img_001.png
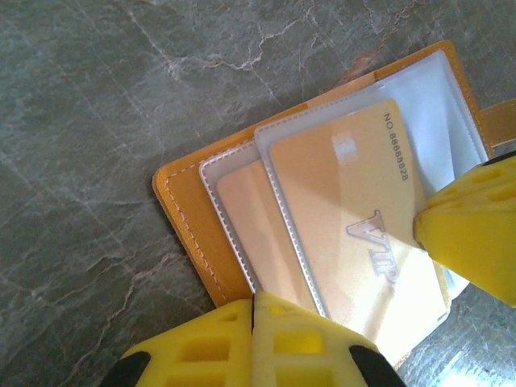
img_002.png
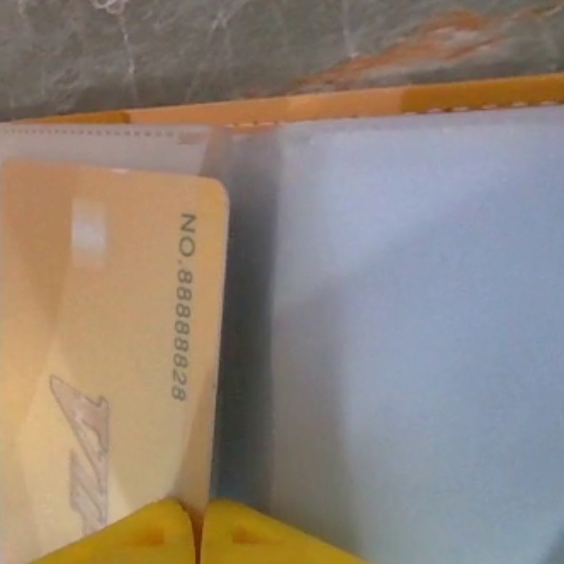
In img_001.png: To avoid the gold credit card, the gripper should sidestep left.
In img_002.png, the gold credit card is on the left.
